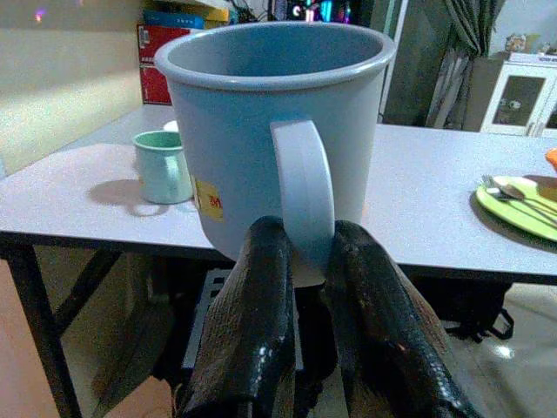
Question: Find the true width of the handle. Measure in metres.
Answer: approx. 0.013m

Question: Okay, and how long is the handle (metres)?
Answer: approx. 0.038m

